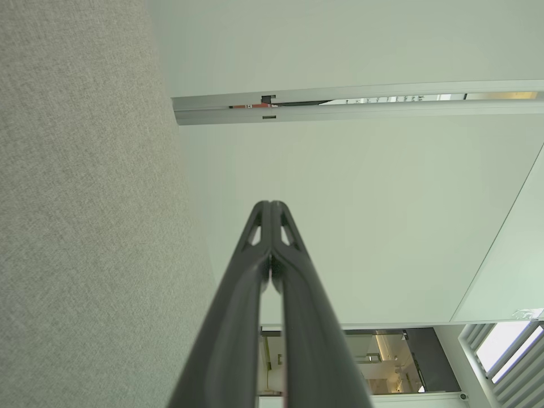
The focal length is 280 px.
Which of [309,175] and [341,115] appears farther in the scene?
[309,175]

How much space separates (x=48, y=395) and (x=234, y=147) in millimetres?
658

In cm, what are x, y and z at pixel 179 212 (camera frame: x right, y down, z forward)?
(-12.3, 1.1, 36.6)

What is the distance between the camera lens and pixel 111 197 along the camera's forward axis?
0.223m

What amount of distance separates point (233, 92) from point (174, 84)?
147mm

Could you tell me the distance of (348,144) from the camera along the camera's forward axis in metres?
0.748

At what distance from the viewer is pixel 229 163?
78.5 cm

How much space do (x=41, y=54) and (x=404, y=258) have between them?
3.558ft

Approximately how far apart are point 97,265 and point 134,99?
0.158 meters

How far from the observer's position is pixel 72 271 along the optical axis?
0.181 meters

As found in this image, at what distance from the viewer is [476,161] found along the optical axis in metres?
0.774

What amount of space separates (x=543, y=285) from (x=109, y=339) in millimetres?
1450

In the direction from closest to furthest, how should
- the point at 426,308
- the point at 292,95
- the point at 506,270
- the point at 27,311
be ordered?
the point at 27,311 < the point at 292,95 < the point at 506,270 < the point at 426,308

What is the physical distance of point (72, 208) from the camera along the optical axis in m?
0.181

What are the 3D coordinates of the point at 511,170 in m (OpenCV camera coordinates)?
(0.686, -0.095, 0.789)

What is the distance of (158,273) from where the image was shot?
0.992ft

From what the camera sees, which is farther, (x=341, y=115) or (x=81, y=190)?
(x=341, y=115)

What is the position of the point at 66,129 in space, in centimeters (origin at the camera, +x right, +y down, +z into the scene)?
(-13.7, -5.0, 17.5)

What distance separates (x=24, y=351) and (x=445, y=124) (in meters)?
0.868

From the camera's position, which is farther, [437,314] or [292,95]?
[437,314]

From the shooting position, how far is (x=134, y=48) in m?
0.257

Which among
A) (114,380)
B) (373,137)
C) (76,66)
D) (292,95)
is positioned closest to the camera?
(76,66)

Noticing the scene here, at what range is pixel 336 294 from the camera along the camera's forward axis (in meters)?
1.122
